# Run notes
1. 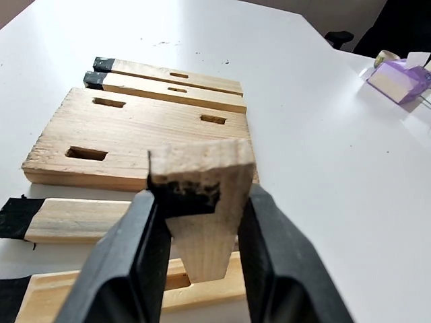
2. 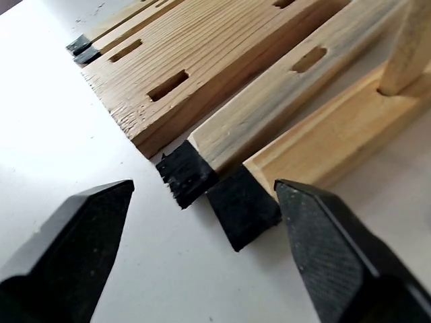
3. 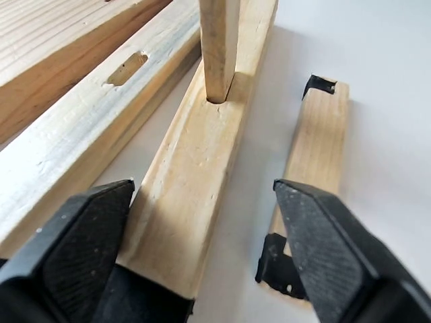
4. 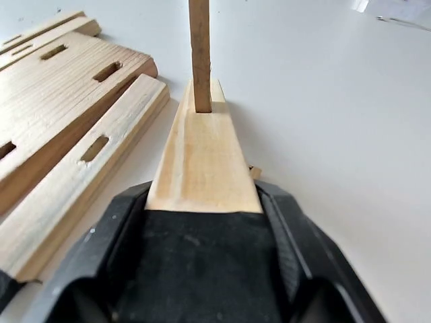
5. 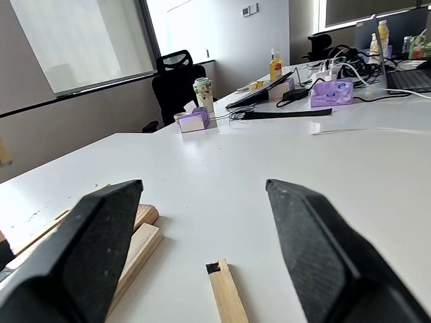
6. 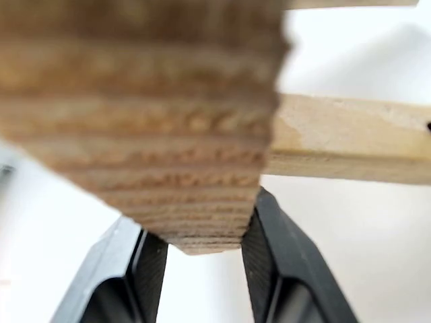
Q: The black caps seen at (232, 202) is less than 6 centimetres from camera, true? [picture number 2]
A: no
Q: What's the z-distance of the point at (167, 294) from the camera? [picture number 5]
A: It's 22.8 centimetres away.
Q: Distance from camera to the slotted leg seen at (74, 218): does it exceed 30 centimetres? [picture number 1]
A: no
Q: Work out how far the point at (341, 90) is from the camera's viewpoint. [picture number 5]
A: It's 64.6 centimetres away.
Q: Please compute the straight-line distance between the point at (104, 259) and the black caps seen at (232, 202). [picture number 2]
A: About 6.5 centimetres apart.
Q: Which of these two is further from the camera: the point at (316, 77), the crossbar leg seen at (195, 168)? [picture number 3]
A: Farther: the point at (316, 77)
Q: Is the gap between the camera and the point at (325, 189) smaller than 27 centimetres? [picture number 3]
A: yes
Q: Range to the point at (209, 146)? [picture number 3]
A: Approximately 10.1 centimetres.
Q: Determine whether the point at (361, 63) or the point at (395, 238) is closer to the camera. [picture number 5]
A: I'd say the point at (395, 238).
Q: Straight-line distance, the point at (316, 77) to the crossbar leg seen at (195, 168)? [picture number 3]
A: They're about 11.9 centimetres apart.
